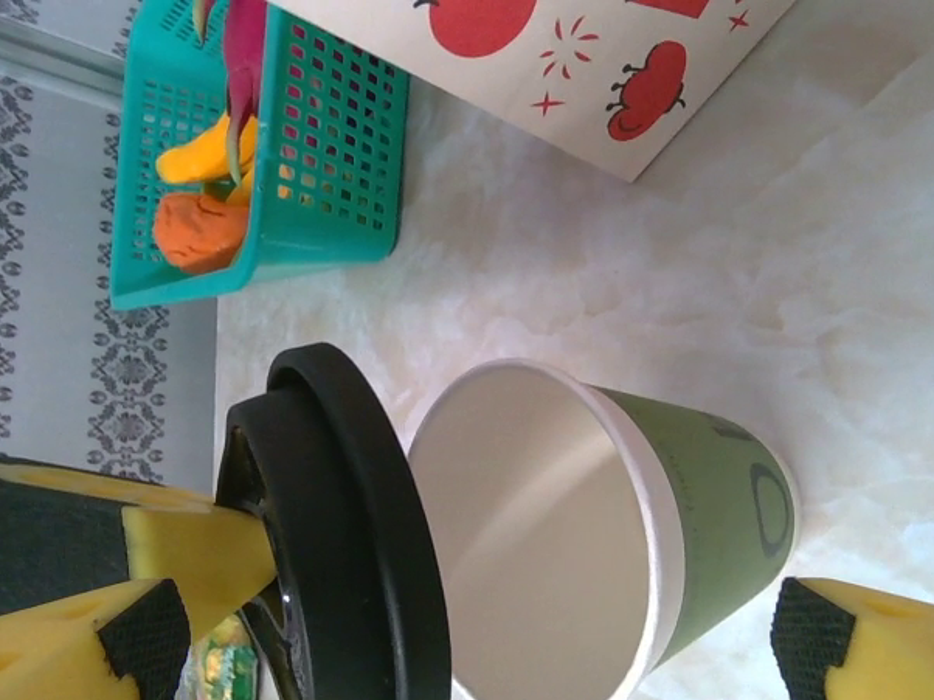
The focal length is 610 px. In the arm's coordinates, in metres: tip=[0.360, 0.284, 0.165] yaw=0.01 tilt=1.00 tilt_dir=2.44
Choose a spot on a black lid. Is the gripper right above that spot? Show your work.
Black lid: pixel (351, 635)
Spot straight below the gripper: (669, 569)
Gap right in the picture ≈ -0.019 m
Gap up in the picture ≈ -0.006 m
Picture right, in the arm's axes = (cos(yaw), sin(yaw)) = (cos(0.01), sin(0.01)) = (1.000, 0.010)
Picture up, in the arm's axes = (-sin(yaw), cos(yaw)) = (-0.010, 1.000)
Move = gap right × picture right + gap up × picture up = -0.019 × (1.000, 0.010) + (-0.006) × (-0.010, 1.000) = (-0.019, -0.006) m
Goal = tip + move = (0.360, 0.284) + (-0.019, -0.006) = (0.341, 0.278) m
Length of the move = √((-0.019)² + (-0.006)²) = 0.01992 m
Lined up (within 0.02 m)? 0.01992 < 0.02, so yes
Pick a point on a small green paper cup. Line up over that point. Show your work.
Small green paper cup: pixel (593, 551)
Spot straight below the gripper: (669, 569)
Gap right in the picture ≈ -0.054 m
Gap up in the picture ≈ -0.005 m (as if seen from straight overhead; perspective puts the point's pixel above the landing spot)
Picture right, in the arm's axes = (cos(yaw), sin(yaw)) = (cos(0.01), sin(0.01)) = (1.000, 0.010)
Picture up, in the arm's axes = (-sin(yaw), cos(yaw)) = (-0.010, 1.000)
Move = gap right × picture right + gap up × picture up = -0.054 × (1.000, 0.010) + (-0.005) × (-0.010, 1.000) = (-0.054, -0.006) m
Goal = tip + move = (0.360, 0.284) + (-0.054, -0.006) = (0.306, 0.278) m
Length of the move = √((-0.054)² + (-0.006)²) = 0.054 m
Lined up before moving (within 0.02 m)? 0.054 ≥ 0.02, so no
